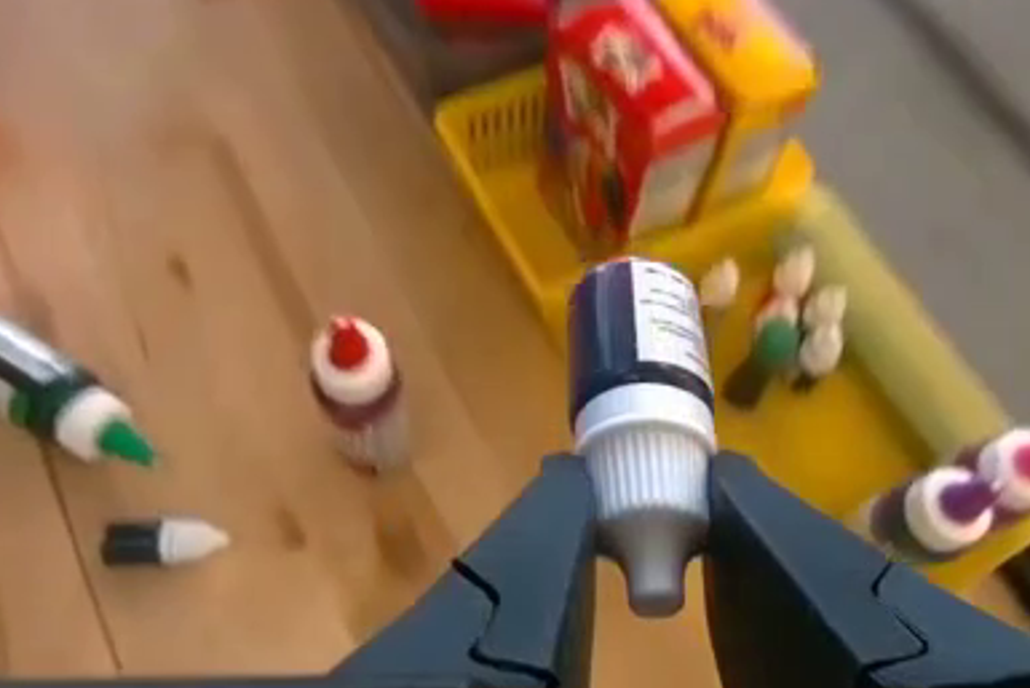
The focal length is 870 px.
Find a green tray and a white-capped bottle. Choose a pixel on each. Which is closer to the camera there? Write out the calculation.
Green tray: pixel (908, 400), depth ~ 41.1 cm
White-capped bottle: pixel (646, 392), depth ~ 10.5 cm
Compare the depths: 10.5 < 41.1
Closer: white-capped bottle
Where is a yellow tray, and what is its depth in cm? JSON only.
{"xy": [536, 215], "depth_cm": 45.6}
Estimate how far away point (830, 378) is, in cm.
43.7
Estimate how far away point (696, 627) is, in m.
0.381
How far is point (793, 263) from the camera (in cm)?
41.7
